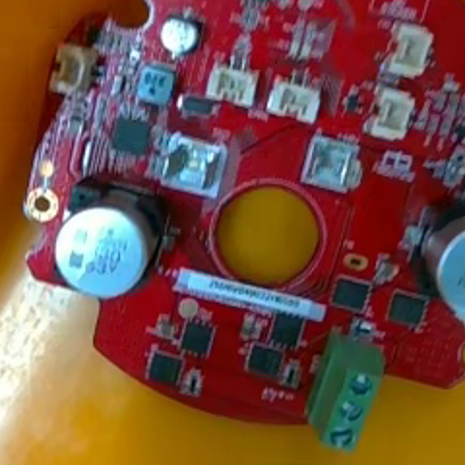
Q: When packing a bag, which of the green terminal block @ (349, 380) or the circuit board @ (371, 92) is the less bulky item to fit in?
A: The green terminal block
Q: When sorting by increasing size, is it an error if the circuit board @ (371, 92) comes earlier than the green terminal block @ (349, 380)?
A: Yes
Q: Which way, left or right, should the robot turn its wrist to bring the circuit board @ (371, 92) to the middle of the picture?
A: Right
